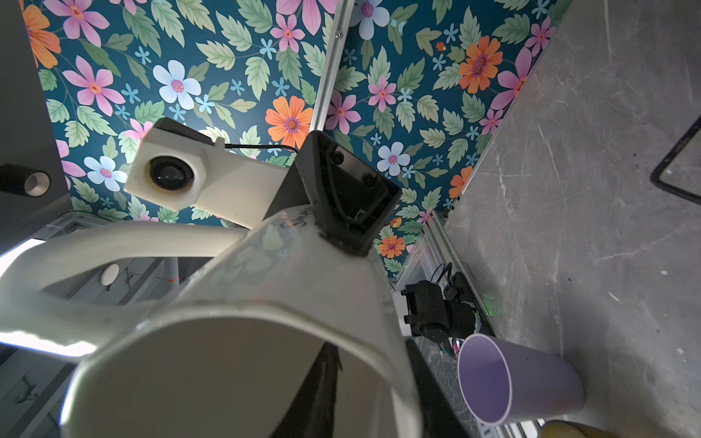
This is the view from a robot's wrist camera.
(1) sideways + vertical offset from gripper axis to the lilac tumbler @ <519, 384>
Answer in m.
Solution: 0.16 meters right; 0.18 meters down
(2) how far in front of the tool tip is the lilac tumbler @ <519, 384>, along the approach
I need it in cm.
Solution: Approximately 9 centimeters
